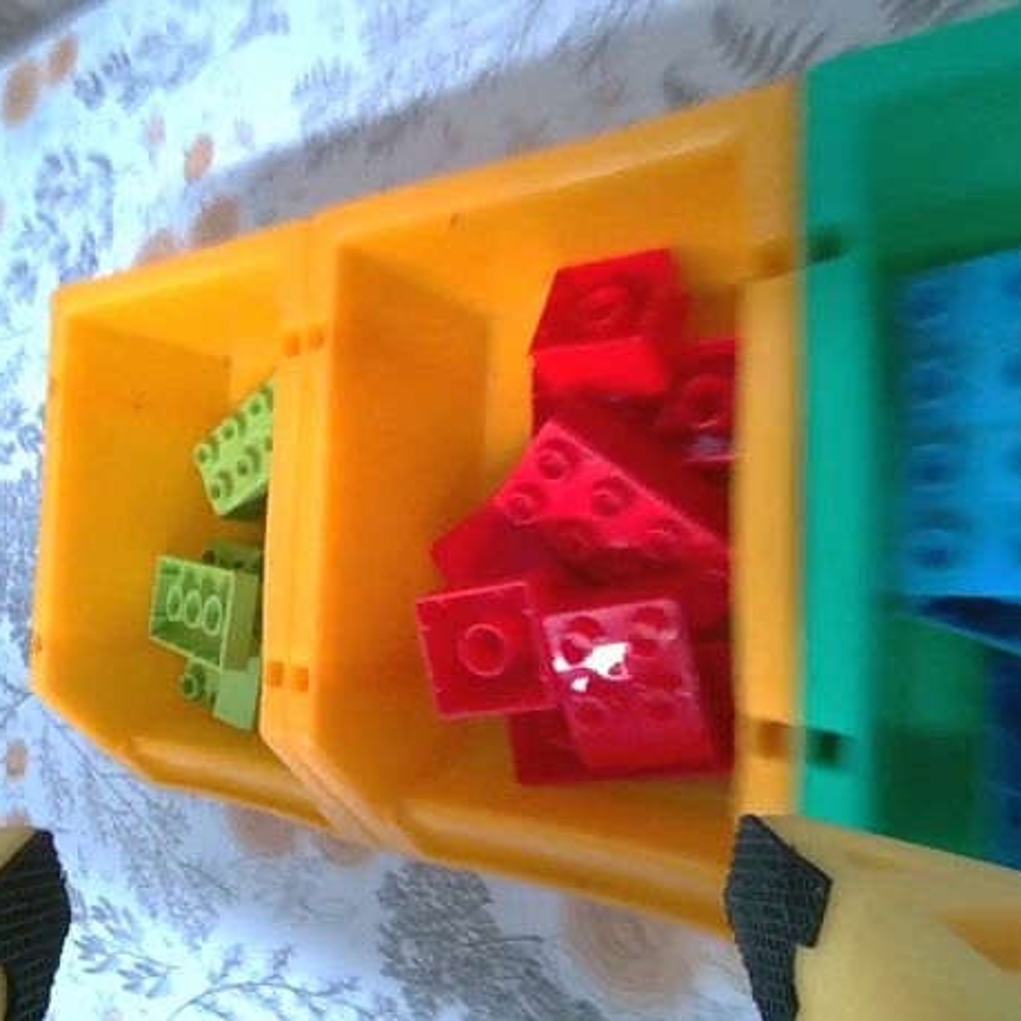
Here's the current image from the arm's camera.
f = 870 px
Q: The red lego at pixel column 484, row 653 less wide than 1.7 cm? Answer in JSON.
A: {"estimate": false}
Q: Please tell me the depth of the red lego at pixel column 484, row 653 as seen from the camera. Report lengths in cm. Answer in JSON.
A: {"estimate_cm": 21.7}
